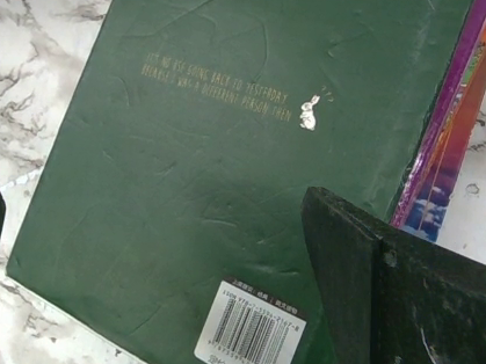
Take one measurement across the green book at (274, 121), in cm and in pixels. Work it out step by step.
True span: about 14.8 cm
Edges: (92, 52), (408, 172)
Apparent span = sqrt((408 - 92)^2 + (172 - 52)^2) = 338 px
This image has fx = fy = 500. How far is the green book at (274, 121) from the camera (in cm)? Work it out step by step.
Depth = focal length * true span / apparent span = 500 * 14.8 / 338 = 21.9 cm
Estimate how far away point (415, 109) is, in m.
0.182
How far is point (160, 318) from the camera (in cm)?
20.4
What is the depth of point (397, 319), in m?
0.089
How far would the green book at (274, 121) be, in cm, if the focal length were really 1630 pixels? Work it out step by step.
Depth = focal length * true span / apparent span = 1630 * 14.8 / 338 = 71.4 cm
